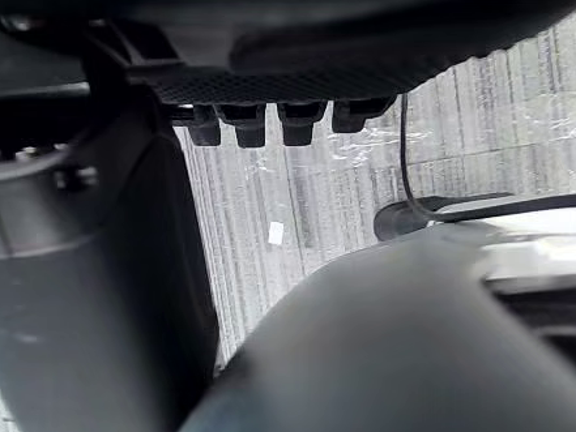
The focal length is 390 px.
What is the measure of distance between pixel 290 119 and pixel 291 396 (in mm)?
77

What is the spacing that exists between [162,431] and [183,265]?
2.6 cm

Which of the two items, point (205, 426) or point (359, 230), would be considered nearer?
point (205, 426)

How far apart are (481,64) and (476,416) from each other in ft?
1.98

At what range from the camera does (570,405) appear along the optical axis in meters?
0.06

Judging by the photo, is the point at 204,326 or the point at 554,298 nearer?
the point at 204,326

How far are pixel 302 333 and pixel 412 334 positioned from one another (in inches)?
0.88

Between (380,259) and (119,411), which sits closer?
(119,411)

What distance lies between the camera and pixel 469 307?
0.245 ft

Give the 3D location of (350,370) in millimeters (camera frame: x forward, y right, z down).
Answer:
(63, 10, 24)

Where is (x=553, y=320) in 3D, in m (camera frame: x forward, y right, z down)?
(0.084, 0.052, 0.021)

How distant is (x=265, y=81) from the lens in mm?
64

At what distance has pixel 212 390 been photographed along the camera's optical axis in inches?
2.76

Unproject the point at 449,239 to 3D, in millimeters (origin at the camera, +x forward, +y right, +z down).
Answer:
(117, 46, 7)

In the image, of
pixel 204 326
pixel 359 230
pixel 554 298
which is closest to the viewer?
pixel 204 326

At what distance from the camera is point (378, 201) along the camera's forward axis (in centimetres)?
62.3

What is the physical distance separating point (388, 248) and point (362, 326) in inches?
2.12

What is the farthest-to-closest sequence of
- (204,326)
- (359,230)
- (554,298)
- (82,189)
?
(359,230), (554,298), (204,326), (82,189)

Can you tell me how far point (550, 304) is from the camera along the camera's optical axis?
3.49 inches

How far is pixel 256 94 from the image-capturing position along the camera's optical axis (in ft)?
0.24

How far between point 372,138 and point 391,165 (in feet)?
0.16

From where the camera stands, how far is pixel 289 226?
0.67 m

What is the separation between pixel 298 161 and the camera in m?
0.65
